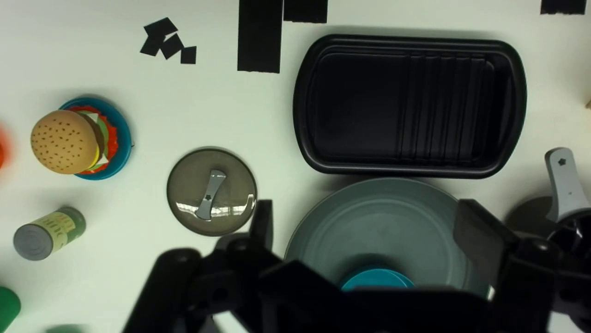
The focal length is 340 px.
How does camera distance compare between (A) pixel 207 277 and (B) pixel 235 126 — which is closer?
(A) pixel 207 277

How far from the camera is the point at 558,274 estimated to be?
0.103m

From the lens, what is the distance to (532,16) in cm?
38.1

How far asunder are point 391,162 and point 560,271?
0.292 meters

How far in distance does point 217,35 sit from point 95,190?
9.66 inches

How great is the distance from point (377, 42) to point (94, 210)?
40.1cm

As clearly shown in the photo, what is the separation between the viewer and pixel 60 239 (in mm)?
392

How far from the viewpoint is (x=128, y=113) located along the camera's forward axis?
1.335 feet

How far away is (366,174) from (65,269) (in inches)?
16.17

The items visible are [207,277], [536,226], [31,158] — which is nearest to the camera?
[207,277]

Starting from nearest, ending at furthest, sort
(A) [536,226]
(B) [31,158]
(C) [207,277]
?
(C) [207,277] < (A) [536,226] < (B) [31,158]

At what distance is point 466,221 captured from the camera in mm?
148

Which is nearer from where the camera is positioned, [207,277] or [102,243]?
[207,277]

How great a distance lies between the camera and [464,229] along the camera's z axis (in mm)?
149

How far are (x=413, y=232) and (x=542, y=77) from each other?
234 millimetres

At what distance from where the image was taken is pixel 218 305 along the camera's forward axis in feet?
0.377

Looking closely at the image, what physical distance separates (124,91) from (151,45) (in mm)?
64

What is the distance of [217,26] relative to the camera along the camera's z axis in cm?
38.8

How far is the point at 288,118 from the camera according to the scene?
40.6 cm

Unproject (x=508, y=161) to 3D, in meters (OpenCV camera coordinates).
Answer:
(0.258, -0.007, 0.414)

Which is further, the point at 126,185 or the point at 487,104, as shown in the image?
the point at 126,185

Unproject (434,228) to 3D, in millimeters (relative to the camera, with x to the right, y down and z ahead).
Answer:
(174, 77, 427)

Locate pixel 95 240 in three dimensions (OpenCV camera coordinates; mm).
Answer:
(-261, 95, 440)
